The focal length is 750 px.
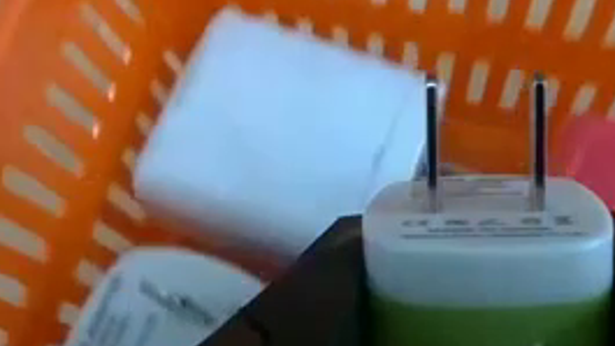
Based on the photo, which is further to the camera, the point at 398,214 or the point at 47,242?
the point at 47,242

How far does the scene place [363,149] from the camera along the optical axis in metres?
0.126

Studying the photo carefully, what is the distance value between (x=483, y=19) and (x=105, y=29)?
0.210 ft

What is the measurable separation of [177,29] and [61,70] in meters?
0.028

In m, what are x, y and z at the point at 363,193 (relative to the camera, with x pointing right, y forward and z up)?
(0.009, 0.124, -0.003)

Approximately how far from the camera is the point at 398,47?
5.61 inches

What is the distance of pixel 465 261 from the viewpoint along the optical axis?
0.264 ft

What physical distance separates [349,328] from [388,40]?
75 millimetres

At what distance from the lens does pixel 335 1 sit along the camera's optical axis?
138 mm

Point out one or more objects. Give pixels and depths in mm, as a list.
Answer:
- green-and-white plug charger (486, 326): 82 mm

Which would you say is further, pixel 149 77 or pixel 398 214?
pixel 149 77

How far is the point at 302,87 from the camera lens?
0.432 ft

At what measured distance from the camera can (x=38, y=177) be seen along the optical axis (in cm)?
12.2

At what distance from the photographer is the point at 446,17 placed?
132 millimetres

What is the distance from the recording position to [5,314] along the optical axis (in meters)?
0.121

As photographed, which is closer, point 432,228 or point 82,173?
point 432,228

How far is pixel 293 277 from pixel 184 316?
0.035 metres

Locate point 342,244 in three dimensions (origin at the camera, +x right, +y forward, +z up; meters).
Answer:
(0.005, 0.095, -0.009)
